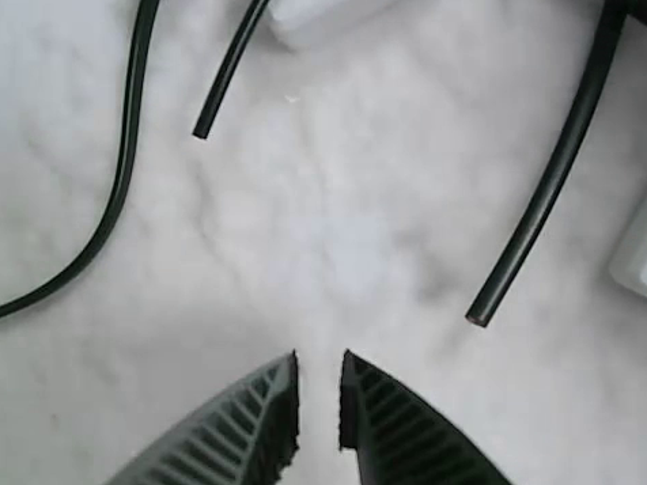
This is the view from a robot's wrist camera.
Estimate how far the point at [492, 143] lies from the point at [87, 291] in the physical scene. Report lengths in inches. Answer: 4.1 in
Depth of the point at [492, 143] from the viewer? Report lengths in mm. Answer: 136 mm
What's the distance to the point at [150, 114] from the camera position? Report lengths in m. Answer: 0.149 m
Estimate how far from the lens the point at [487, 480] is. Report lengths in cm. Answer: 9.5 cm
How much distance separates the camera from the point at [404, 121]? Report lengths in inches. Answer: 5.5 in
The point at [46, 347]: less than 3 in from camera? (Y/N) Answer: N
